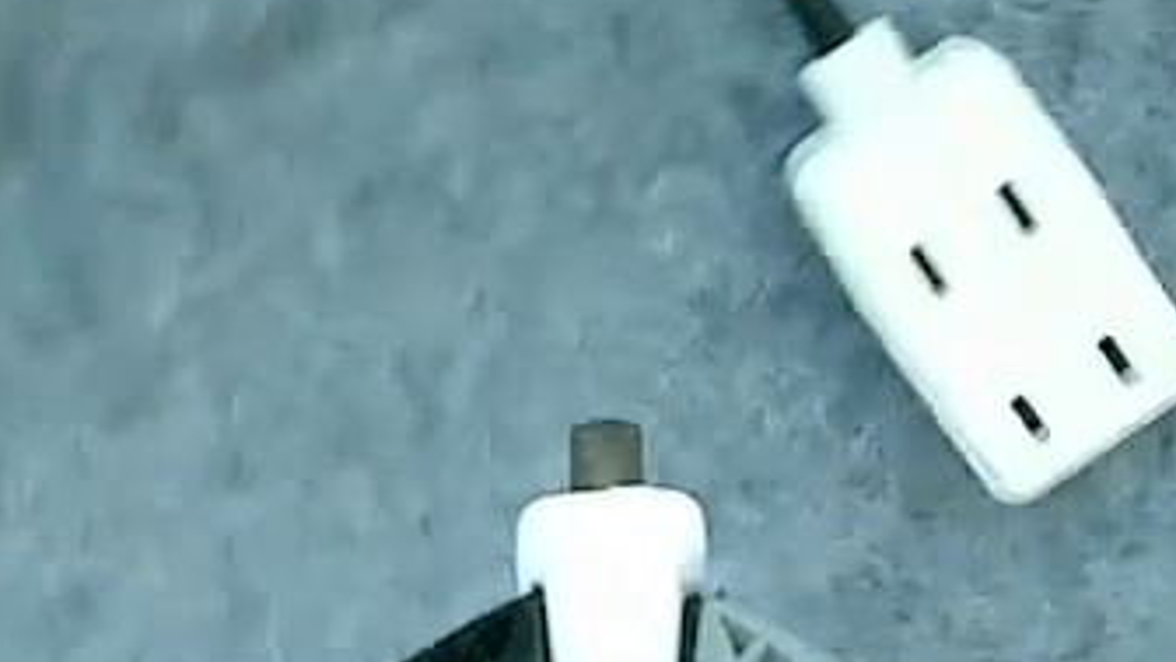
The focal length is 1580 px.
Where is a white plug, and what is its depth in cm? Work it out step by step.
Pixel: (974, 239)
Edges: (841, 47), (1114, 445)
Size in the image = sqrt((1114 - 841)^2 + (445 - 47)^2) = 483 px
True size ≈ 5.5 cm
Distance from the camera = focal length * true size / size in the image = 1580 * 5.5 / 483 = 18.0 cm
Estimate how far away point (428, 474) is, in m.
0.211
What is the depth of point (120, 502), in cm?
21.5
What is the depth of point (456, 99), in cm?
19.4
